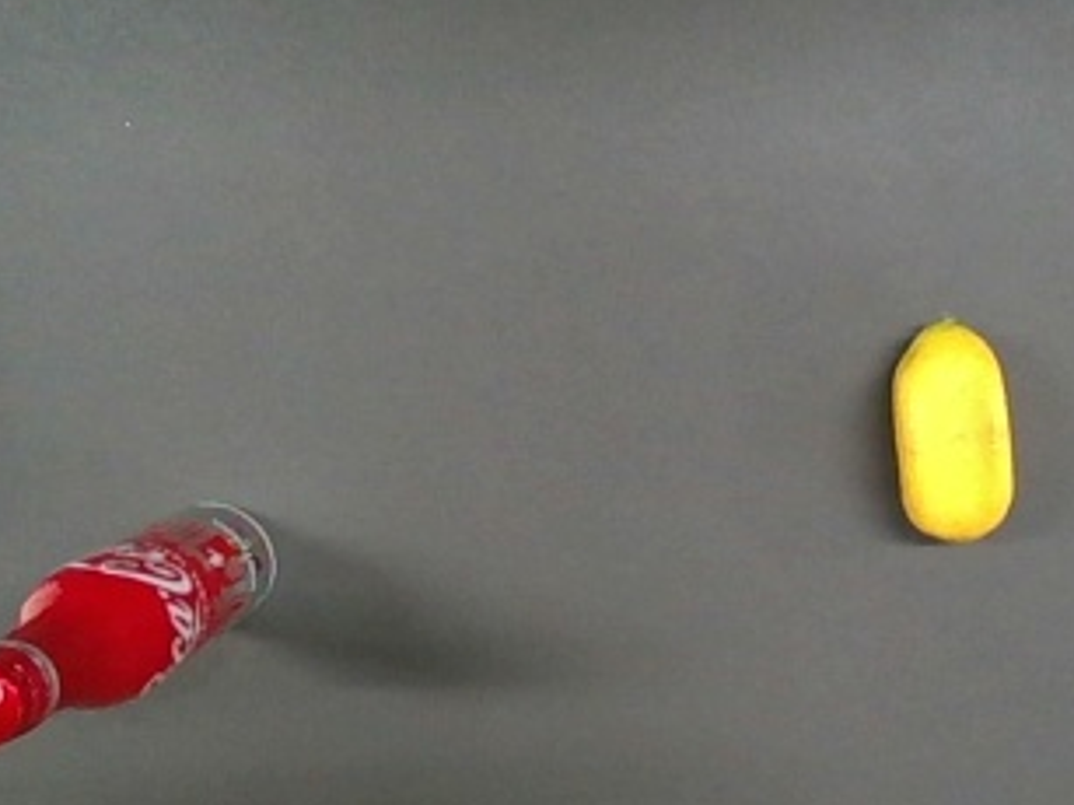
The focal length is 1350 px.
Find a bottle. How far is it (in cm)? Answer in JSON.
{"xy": [127, 610], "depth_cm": 45.6}
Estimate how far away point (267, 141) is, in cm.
54.6
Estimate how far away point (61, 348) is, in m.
0.560
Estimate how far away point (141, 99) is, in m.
0.542
